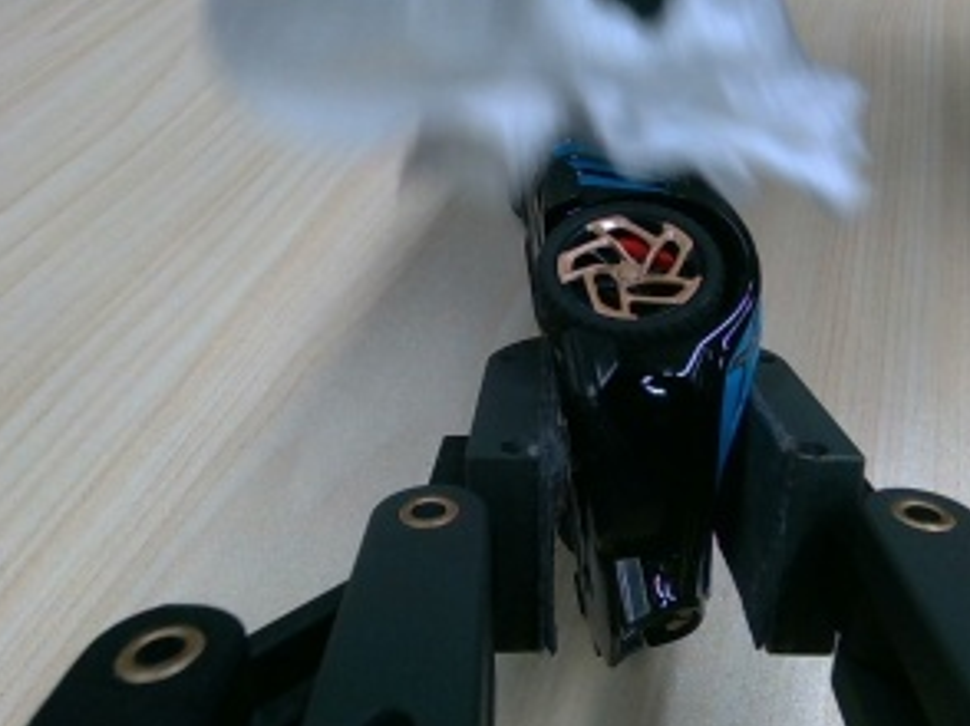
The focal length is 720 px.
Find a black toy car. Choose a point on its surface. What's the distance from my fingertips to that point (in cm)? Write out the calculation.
Where the fingertips would meet: pixel (628, 397), depth ~ 11.4 cm
Black toy car: pixel (641, 255), depth ~ 7.5 cm
Forward = object depth - fingertip depth = 7.5 - 11.4 = -3.9 cm
Right of the fingertips ~ -0.2 cm
Down from the fingertips ~ -1.7 cm
Straight-line distance = sqrt(forward**2 + right**2 + down**2) = sqrt((-3.9)**2 + (-0.2)**2 + (-1.7)**2) = 4.3 cm
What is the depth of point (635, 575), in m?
0.083
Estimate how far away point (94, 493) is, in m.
0.137
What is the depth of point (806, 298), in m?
0.169
